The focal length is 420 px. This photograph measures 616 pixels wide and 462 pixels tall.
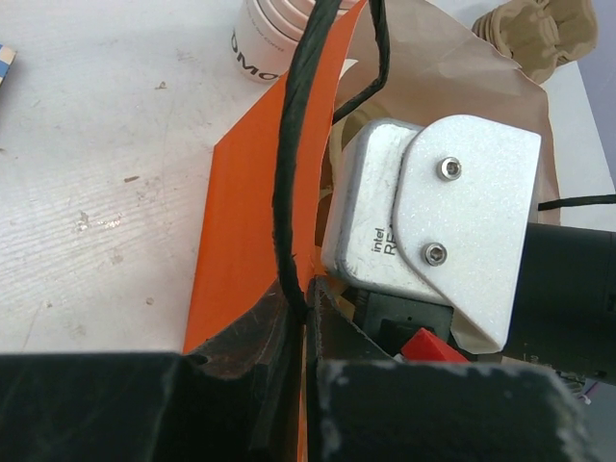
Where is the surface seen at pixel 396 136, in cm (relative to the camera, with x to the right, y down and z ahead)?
(2.1, -2.2, 9.7)

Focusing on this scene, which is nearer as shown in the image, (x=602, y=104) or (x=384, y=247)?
(x=384, y=247)

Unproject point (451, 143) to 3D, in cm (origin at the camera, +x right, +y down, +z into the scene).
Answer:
(3.3, -2.0, 9.6)

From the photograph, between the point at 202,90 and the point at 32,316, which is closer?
the point at 32,316

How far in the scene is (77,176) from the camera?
1.172ft

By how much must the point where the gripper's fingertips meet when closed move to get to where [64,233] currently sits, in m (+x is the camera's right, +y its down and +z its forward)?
(-0.201, -0.017, 0.201)

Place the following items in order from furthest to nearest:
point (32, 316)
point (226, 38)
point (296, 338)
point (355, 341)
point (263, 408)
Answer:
point (226, 38)
point (32, 316)
point (296, 338)
point (355, 341)
point (263, 408)

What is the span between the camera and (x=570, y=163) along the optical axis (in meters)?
0.646

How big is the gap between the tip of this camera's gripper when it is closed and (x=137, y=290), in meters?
0.270

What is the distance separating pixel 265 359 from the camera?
0.075 metres

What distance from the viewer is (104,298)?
35.9cm

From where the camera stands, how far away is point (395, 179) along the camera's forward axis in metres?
0.096

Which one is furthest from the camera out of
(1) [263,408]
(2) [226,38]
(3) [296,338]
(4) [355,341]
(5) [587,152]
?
(5) [587,152]

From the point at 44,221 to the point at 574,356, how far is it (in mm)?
374

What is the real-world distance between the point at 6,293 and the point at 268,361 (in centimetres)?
34.6

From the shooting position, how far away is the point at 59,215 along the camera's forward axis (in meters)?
0.349

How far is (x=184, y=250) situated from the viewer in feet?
1.280

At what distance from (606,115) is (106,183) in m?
0.795

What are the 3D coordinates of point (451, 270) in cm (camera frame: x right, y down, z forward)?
(3.3, 0.9, 9.5)

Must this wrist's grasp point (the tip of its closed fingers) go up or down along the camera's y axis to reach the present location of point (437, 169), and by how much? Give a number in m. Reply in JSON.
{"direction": "up", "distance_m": 0.033}

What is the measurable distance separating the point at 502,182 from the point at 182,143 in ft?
1.144

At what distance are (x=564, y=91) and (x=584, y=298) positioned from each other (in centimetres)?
65.2

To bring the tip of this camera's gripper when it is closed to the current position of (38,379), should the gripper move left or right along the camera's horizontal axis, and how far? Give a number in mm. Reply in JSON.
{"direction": "left", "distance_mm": 20}

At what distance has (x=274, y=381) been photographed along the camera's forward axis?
0.250ft

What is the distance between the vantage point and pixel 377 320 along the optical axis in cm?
9.8

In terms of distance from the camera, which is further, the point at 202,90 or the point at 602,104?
the point at 602,104

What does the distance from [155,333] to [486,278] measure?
34.1cm
